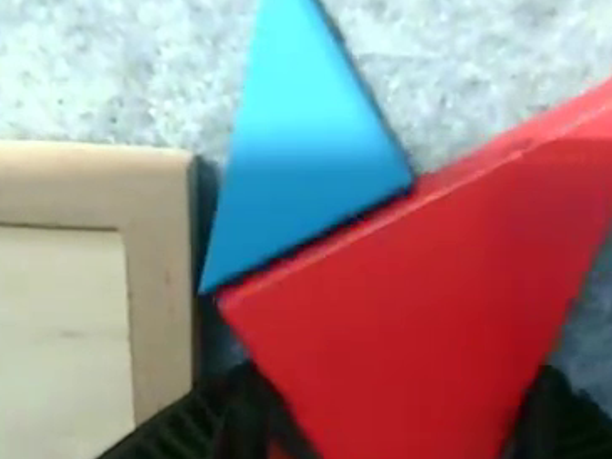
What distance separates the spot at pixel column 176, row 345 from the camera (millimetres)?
Its depth is about 112 mm.
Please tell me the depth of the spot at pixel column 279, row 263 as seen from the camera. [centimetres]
Depth: 11.0 cm.
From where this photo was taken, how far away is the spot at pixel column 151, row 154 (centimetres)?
Roughly 10.5 cm from the viewpoint.
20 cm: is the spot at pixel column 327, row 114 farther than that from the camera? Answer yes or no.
No.
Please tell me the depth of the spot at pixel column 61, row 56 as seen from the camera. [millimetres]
It's about 107 mm away.
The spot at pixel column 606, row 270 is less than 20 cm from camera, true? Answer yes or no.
Yes.
